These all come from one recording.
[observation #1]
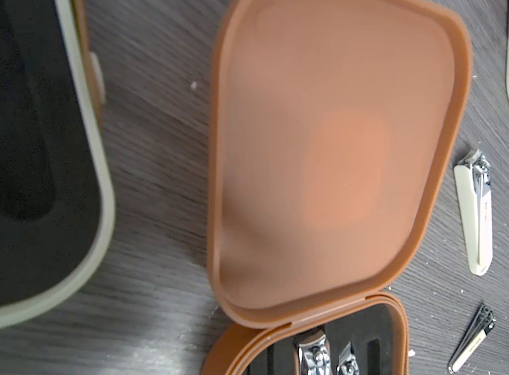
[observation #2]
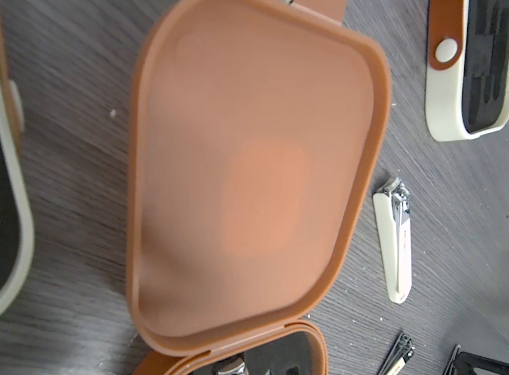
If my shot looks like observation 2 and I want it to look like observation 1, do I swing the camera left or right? left
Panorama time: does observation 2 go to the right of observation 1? yes
